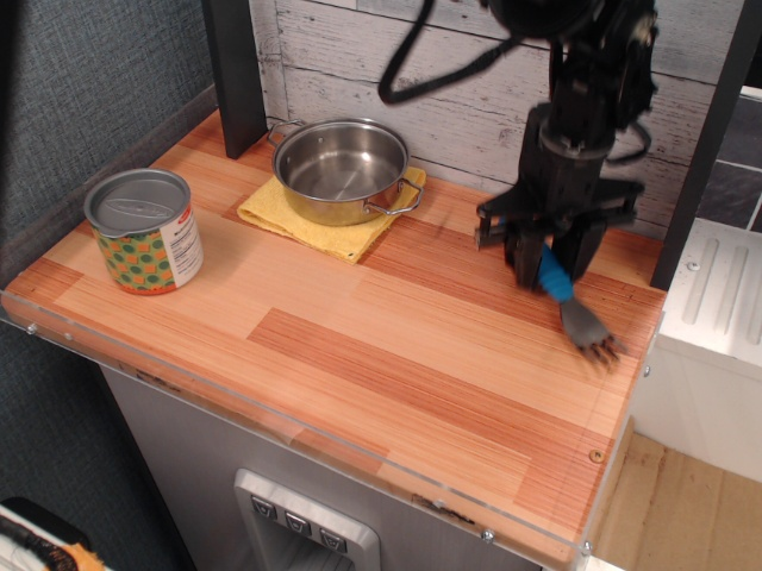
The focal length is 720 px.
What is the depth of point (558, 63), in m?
0.376
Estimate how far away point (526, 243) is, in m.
0.426
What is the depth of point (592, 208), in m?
0.435
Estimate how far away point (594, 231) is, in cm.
43.4
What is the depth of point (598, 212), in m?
0.436
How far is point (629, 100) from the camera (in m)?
0.362
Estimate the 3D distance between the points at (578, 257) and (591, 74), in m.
0.124
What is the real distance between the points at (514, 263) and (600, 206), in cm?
6.6
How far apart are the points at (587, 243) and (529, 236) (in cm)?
4.2
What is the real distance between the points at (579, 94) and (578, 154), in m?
0.031
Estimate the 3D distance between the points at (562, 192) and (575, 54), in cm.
7.4
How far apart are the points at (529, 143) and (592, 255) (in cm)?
8.2
